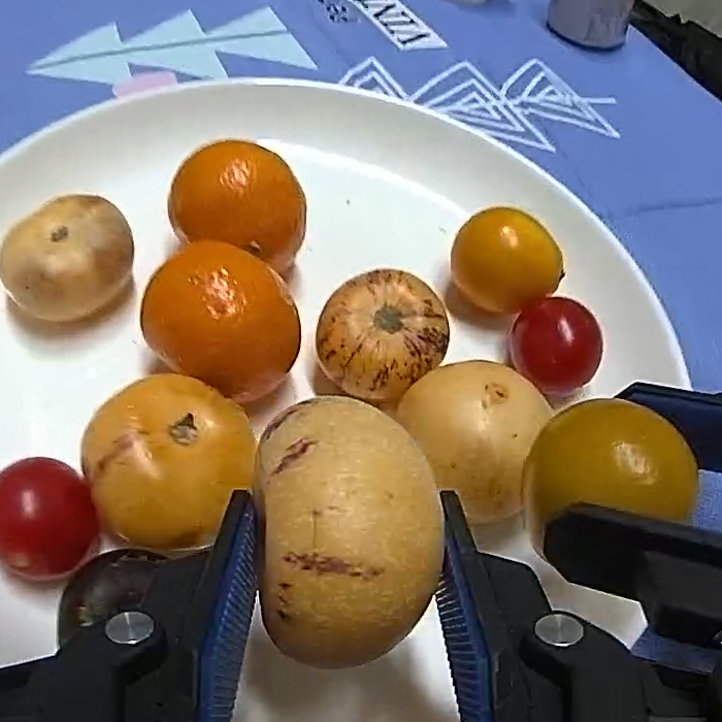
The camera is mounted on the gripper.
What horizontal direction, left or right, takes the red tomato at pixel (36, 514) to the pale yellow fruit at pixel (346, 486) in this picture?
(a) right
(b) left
(a) right
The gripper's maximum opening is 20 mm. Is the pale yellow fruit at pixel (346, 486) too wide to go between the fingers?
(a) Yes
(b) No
(a) Yes
